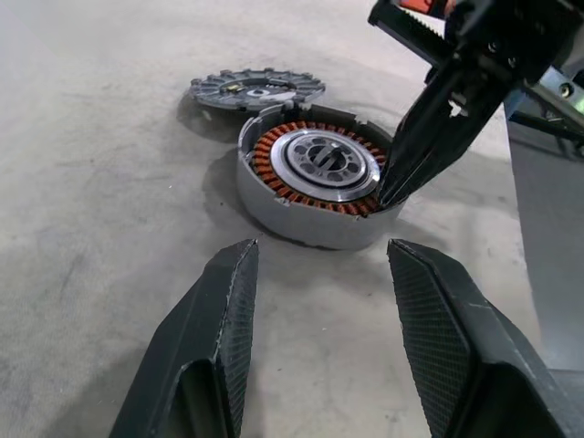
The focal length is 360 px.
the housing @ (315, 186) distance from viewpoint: 17.4 cm
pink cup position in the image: can't see any pink cup
